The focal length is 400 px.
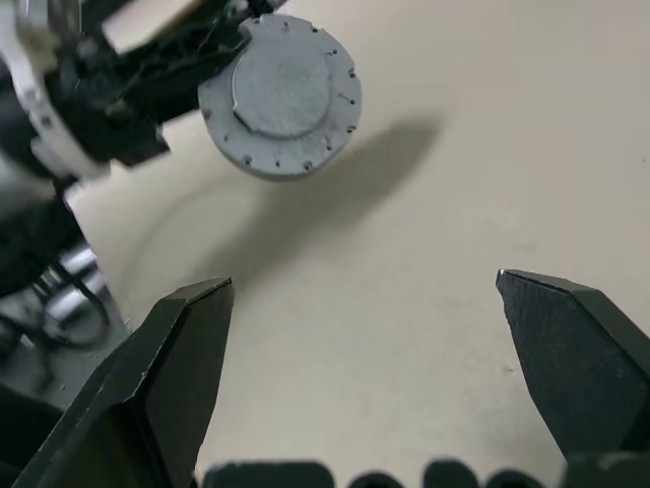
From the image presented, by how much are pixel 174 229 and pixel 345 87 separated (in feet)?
0.621

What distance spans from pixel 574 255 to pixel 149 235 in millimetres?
309

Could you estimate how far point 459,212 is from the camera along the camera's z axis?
0.206 metres

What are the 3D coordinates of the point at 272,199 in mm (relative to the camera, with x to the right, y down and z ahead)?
(-34, -32, 287)

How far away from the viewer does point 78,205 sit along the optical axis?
0.460 meters

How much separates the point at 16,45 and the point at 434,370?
0.804ft

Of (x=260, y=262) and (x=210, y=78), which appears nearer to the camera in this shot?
(x=210, y=78)

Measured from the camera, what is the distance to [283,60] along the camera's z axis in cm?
20.8

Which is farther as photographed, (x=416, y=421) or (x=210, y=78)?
(x=210, y=78)

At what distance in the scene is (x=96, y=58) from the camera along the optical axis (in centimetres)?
19.1

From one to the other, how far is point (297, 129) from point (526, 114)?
0.428 ft

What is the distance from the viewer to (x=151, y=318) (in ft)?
0.243

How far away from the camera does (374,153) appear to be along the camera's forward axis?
266 mm

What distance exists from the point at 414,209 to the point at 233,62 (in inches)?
4.90

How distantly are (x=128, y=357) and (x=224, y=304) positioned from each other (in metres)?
0.032

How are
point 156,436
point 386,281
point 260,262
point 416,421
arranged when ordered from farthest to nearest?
point 260,262 > point 386,281 > point 416,421 > point 156,436

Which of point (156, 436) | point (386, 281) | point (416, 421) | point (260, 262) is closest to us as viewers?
point (156, 436)

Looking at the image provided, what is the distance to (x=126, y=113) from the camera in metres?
0.196

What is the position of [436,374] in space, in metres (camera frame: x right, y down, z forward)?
(0.048, 0.054, 0.164)

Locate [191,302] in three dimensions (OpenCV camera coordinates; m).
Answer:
(-0.025, 0.012, 0.079)

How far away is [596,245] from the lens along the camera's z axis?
0.163 metres

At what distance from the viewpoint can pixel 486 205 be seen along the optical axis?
7.89 inches

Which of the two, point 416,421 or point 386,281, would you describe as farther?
point 386,281
